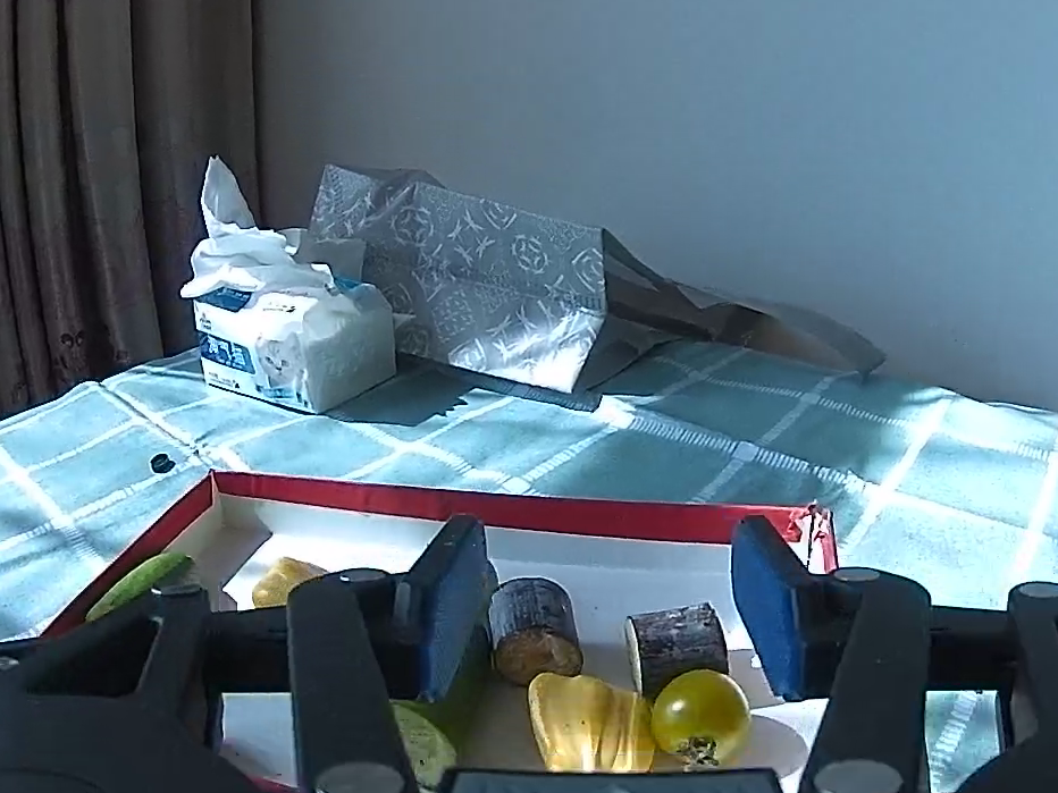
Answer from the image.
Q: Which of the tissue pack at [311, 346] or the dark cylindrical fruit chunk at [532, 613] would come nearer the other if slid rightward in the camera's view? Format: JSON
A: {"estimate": "the tissue pack"}
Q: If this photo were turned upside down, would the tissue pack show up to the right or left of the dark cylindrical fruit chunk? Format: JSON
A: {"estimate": "right"}
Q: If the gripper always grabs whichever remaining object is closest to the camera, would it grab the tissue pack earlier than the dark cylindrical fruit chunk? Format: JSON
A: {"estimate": "no"}
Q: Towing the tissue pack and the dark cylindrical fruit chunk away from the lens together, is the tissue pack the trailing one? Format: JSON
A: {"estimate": "no"}
